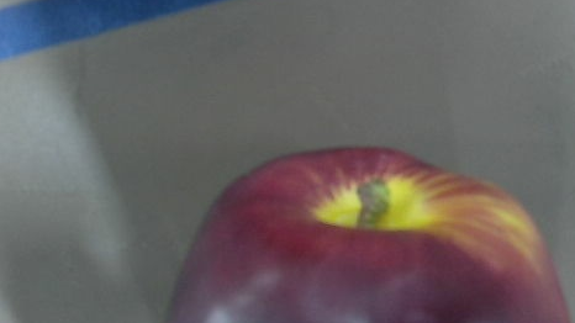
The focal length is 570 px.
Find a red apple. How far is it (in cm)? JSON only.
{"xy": [368, 307], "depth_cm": 10.8}
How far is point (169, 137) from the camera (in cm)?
13.2
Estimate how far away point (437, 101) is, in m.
0.141
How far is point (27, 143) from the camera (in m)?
0.127
